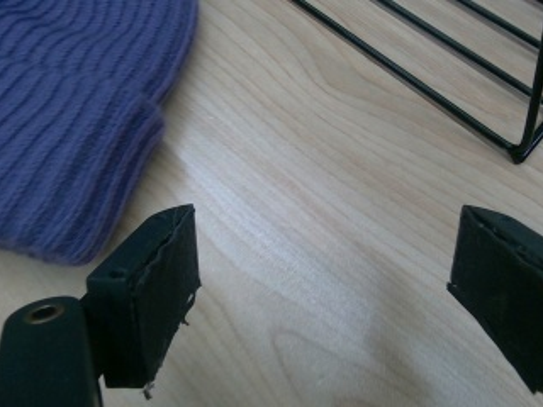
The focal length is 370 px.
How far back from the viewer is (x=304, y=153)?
0.149 metres

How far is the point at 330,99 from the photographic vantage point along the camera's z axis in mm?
160

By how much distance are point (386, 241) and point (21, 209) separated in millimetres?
118

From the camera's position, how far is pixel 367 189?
14.2 cm

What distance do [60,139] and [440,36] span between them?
6.65 inches

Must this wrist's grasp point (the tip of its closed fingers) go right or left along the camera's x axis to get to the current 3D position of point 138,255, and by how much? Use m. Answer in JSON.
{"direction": "left", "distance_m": 0.041}

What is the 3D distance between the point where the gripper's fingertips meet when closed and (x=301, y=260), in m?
0.025

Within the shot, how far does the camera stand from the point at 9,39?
152 mm

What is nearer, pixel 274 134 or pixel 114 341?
pixel 114 341

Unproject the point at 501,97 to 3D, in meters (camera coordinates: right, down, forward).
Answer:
(0.104, -0.048, 0.159)

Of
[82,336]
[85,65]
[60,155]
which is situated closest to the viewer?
[82,336]

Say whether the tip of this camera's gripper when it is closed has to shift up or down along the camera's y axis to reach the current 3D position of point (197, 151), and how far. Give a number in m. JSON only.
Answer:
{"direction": "up", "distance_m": 0.027}

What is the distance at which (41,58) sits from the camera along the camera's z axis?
0.145 meters

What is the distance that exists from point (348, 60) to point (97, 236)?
130 mm

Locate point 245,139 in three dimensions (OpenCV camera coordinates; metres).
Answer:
(-0.010, -0.026, 0.153)

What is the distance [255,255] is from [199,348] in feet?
0.116

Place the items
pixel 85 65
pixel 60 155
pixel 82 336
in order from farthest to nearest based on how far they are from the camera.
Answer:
pixel 85 65, pixel 60 155, pixel 82 336

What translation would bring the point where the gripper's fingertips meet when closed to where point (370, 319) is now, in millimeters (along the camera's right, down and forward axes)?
(17, 33, 10)

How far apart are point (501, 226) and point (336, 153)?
0.265 ft

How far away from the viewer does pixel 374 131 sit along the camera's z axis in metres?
0.153

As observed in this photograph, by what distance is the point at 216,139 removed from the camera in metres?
0.153

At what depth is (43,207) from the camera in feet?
0.368

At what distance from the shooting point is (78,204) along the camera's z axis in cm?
11.4

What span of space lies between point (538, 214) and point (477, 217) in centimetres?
7.8

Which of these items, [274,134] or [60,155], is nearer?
[60,155]

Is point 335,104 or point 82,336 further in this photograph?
point 335,104

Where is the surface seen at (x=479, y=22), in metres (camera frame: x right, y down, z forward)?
(0.105, -0.091, 0.178)
